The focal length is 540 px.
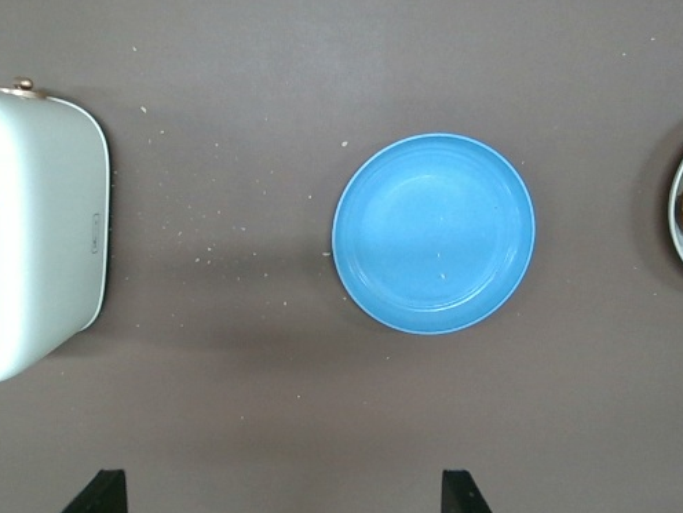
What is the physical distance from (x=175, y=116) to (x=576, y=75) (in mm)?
390

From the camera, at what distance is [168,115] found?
1.694ft

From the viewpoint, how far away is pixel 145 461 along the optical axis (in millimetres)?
593

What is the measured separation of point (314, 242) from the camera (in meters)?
0.549

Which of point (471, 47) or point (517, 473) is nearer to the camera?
point (471, 47)

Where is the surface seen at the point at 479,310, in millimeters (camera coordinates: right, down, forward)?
(143, 57, 557)

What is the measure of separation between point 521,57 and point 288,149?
9.43 inches

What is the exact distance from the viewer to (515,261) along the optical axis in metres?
0.548

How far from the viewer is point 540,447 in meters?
0.611

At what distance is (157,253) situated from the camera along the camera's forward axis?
54.3 cm

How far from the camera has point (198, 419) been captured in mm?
585

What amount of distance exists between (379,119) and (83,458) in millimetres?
497

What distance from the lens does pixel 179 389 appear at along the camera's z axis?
1.890 feet

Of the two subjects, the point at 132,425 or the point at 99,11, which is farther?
the point at 132,425

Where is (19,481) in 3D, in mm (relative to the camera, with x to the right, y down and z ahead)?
(-374, 262, 591)

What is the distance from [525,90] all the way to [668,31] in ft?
0.469

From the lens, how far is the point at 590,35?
522 millimetres

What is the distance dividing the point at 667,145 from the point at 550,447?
1.138ft

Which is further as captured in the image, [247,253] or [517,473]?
[517,473]

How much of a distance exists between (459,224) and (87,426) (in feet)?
1.522

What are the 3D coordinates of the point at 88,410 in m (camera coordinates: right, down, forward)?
(-0.282, 0.172, 0.576)
